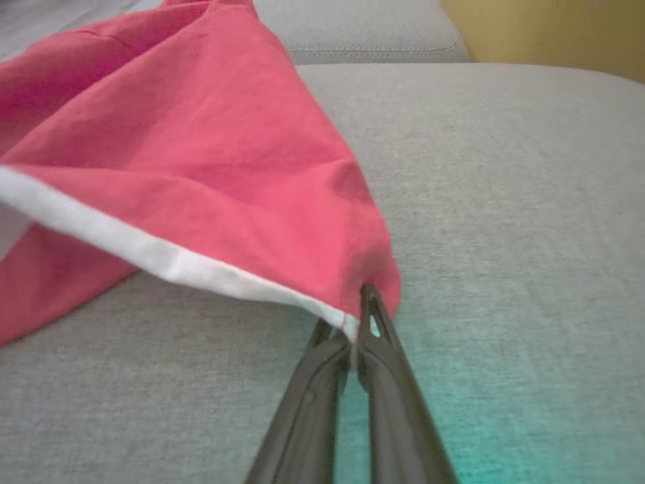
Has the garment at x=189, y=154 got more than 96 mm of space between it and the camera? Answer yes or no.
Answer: Yes
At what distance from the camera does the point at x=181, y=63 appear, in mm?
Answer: 167
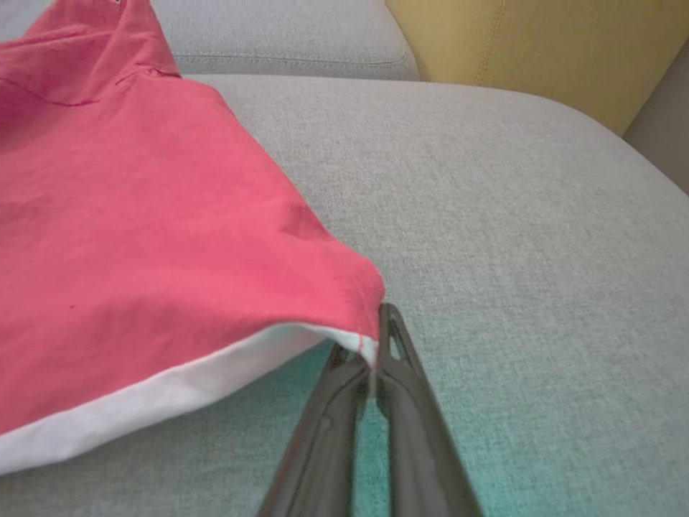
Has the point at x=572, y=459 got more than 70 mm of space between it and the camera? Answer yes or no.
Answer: Yes
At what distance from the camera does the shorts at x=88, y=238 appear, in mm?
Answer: 140
